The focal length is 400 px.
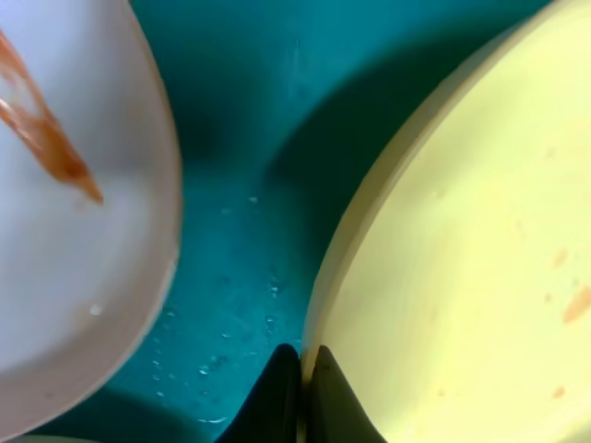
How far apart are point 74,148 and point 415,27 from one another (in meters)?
0.106

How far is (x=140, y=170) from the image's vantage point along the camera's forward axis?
117 millimetres

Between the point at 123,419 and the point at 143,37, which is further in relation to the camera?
the point at 123,419

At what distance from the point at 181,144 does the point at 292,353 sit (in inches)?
2.82

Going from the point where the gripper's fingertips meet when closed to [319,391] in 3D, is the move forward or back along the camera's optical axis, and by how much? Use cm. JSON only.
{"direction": "back", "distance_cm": 2.5}

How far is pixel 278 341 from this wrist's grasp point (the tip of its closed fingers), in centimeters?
5.9

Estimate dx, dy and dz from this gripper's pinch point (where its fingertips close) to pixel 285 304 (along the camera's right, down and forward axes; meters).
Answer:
(-0.005, -0.004, 0.052)

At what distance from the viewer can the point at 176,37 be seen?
111 mm

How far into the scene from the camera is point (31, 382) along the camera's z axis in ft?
0.432

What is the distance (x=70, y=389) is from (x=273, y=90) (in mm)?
114

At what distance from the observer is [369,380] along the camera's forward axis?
10.3 cm

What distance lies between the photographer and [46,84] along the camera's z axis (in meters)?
0.106

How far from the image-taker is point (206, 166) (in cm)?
12.6

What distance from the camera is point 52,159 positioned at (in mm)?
113

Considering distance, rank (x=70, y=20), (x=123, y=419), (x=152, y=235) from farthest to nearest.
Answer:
(x=123, y=419), (x=152, y=235), (x=70, y=20)

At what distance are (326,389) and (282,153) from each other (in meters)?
0.078

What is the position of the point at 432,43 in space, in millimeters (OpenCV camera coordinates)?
(42, -55, 122)

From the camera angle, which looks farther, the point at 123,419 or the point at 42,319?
the point at 123,419

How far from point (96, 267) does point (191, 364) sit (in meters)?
0.051

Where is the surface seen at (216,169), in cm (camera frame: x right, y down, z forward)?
(-2.5, -1.6, 12.6)

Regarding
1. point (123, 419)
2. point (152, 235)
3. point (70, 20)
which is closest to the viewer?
point (70, 20)

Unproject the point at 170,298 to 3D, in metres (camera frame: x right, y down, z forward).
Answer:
(-0.043, 0.027, 0.140)

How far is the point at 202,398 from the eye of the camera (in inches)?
6.14

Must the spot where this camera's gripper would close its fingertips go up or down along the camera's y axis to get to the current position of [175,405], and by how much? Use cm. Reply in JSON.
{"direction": "down", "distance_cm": 3.7}

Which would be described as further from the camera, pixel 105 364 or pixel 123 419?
pixel 123 419

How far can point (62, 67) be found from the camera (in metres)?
0.105

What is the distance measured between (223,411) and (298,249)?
7.6cm
